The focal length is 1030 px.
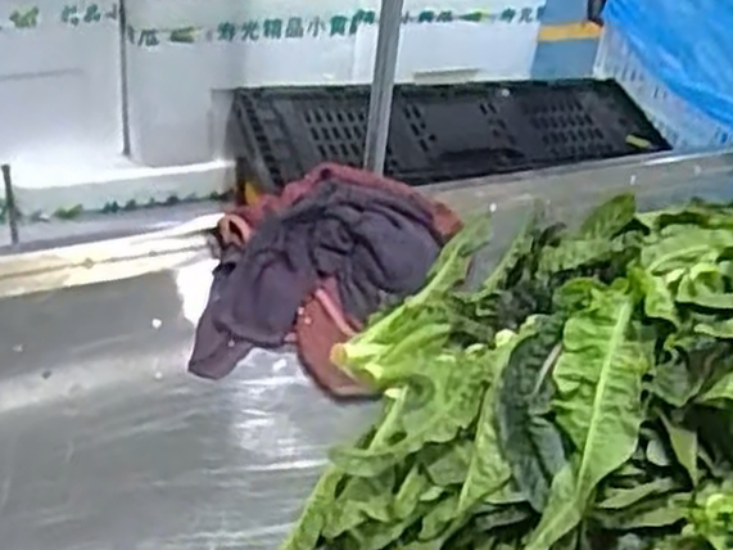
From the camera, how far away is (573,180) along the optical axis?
3.517 feet

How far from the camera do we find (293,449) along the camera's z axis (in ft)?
2.39

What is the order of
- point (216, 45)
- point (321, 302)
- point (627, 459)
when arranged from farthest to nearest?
point (216, 45), point (321, 302), point (627, 459)

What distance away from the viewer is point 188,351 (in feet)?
2.69

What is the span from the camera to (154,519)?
0.66 metres

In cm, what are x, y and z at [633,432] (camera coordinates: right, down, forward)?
(12.1, 7.1, 46.6)

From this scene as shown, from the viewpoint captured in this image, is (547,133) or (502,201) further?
(547,133)

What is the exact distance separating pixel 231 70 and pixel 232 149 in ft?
0.37

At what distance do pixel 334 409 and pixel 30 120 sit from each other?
29.81 inches

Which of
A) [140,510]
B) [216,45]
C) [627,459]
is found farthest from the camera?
[216,45]

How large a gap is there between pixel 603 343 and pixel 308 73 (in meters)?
0.96

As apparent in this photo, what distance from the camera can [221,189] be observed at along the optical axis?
4.757 ft

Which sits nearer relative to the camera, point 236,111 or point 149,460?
point 149,460

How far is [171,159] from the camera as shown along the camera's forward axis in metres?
1.43

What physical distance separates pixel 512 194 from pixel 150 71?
21.36 inches

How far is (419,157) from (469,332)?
772 millimetres

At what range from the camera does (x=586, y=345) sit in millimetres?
503

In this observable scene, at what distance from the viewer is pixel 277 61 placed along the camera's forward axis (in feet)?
4.47

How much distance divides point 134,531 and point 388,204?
370 millimetres

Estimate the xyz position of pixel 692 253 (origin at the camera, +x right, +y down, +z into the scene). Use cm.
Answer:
(19.1, -1.2, 60.0)

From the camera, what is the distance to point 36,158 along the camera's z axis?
1.35 meters

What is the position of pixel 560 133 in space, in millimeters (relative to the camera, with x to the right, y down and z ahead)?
(272, -199, 1440)

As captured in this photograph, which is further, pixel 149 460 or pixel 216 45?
pixel 216 45
